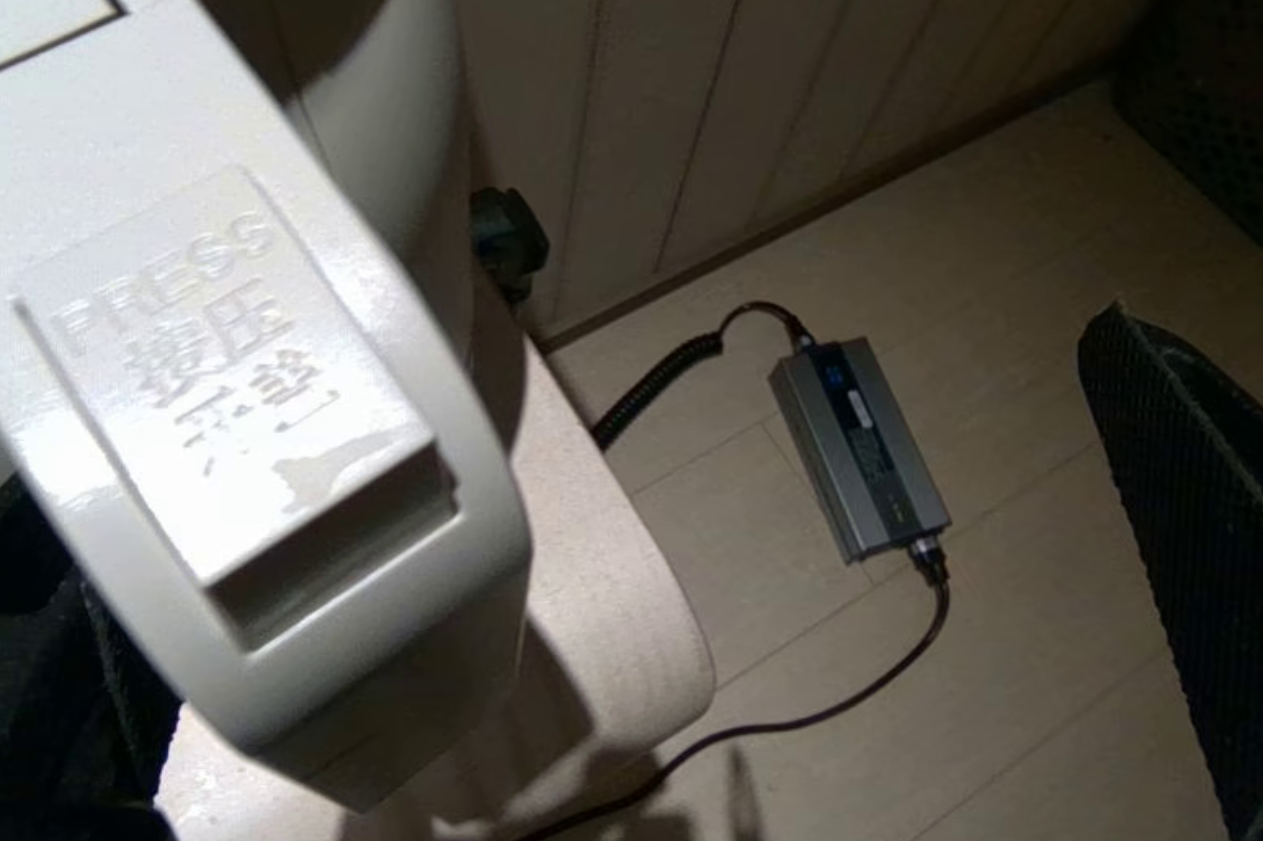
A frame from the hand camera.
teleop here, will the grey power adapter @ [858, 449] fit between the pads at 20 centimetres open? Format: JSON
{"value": true}
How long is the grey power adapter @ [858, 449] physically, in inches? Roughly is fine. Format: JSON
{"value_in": 9}
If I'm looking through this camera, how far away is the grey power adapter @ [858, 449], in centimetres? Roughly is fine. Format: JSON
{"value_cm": 107}
